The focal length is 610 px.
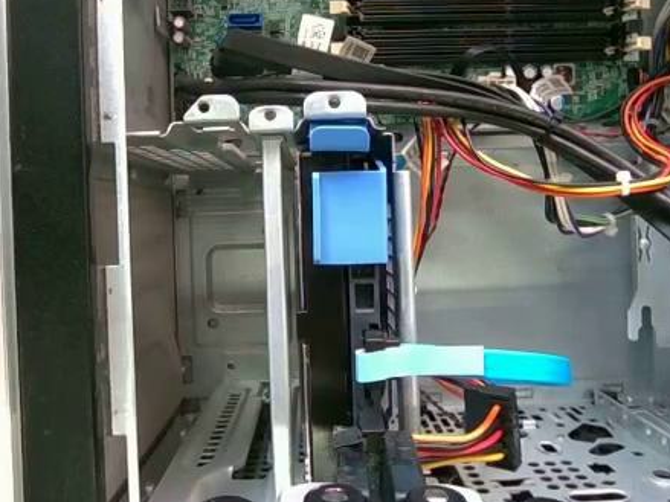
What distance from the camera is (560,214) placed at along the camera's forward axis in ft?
0.88

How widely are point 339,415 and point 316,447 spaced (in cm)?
1.1

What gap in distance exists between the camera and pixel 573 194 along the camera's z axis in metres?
0.23

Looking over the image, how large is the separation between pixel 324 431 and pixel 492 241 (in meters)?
0.18

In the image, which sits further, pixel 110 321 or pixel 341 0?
pixel 341 0

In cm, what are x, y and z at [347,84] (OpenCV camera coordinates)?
(0.5, -6.6, 23.4)

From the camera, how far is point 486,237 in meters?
0.33

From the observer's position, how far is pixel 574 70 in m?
0.30

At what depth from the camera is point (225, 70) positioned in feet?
0.87

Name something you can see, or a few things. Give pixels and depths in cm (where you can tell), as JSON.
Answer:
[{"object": "red-and-yellow power cables", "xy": [469, 432]}, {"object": "disk", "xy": [350, 301], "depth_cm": 17.5}, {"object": "grey metal drive cage", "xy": [223, 287], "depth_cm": 32.1}]

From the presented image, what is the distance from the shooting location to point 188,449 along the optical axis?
9.23 inches

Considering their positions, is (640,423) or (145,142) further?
(640,423)

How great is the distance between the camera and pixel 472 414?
0.18 m

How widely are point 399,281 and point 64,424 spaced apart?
3.83 inches

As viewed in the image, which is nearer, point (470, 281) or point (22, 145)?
point (22, 145)

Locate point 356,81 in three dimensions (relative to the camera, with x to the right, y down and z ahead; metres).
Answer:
(0.009, -0.068, 0.237)

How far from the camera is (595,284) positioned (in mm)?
331

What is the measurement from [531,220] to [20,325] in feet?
0.85
